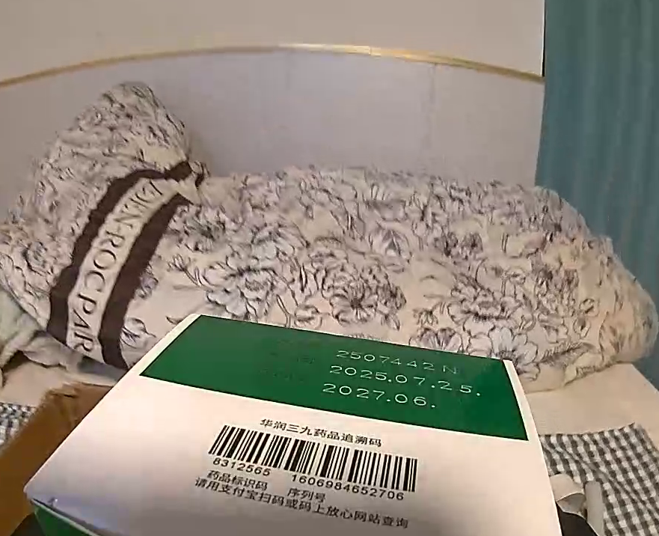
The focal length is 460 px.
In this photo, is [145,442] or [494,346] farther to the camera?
[494,346]

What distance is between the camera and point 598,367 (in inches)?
27.62

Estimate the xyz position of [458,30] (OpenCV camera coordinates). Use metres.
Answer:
(0.370, -0.690, 1.164)

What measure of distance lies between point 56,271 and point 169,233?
18.3cm

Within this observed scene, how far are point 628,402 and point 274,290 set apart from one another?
0.619 m

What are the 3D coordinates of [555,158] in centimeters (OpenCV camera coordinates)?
(70.3, -36.2, 129.6)

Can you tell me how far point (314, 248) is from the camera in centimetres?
71.2

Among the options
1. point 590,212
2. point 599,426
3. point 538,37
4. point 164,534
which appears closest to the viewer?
point 164,534

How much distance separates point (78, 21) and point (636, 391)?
176.2 centimetres

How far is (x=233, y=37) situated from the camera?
1.202 meters

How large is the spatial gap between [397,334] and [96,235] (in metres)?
0.460

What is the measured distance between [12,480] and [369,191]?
2.443 ft

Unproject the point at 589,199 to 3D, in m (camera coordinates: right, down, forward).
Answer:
(0.846, -0.250, 1.333)

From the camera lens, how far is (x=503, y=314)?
688mm

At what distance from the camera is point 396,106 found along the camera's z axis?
1246 millimetres

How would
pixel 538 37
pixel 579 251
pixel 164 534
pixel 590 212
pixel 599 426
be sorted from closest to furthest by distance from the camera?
1. pixel 164 534
2. pixel 599 426
3. pixel 579 251
4. pixel 538 37
5. pixel 590 212

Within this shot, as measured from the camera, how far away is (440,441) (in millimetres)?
82

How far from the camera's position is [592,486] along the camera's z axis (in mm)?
461

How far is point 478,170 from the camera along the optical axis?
50.73 inches

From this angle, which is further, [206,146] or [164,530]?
[206,146]

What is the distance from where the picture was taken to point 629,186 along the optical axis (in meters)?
1.303

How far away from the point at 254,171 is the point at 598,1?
1.235 meters

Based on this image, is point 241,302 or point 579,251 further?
point 579,251
